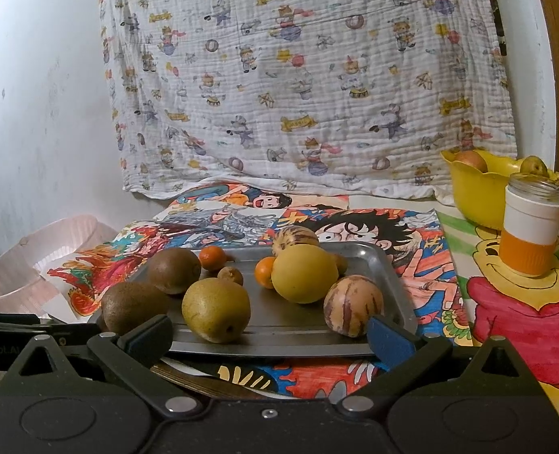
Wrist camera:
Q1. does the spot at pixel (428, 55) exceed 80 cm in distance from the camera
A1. no

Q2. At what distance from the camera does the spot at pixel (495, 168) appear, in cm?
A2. 46

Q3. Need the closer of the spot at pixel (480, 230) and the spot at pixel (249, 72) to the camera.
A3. spot at pixel (480, 230)

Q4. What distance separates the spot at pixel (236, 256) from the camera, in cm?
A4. 39

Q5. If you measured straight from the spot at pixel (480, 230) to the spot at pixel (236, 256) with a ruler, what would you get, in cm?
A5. 38

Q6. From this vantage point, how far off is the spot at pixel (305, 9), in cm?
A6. 48

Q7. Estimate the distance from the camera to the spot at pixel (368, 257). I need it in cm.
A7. 35

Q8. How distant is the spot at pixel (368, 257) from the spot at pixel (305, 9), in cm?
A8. 49

